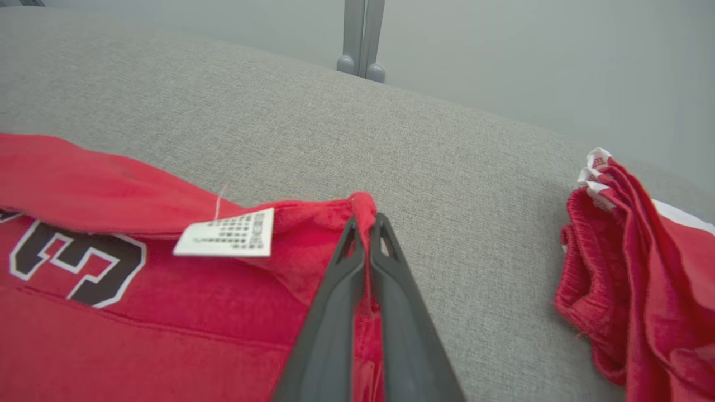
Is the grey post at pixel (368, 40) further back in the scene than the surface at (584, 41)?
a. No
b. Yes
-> b. Yes
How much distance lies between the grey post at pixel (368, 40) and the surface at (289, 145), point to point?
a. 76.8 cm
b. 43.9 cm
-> b. 43.9 cm
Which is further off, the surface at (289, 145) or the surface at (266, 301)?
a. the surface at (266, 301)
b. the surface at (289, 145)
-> b. the surface at (289, 145)
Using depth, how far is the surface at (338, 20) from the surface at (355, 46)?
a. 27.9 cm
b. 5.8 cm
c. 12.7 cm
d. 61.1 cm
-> b. 5.8 cm
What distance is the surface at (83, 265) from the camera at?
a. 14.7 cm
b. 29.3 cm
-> a. 14.7 cm
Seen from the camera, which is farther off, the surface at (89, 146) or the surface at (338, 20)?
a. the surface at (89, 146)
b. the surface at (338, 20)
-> b. the surface at (338, 20)
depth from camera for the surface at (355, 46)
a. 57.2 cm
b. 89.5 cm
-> a. 57.2 cm
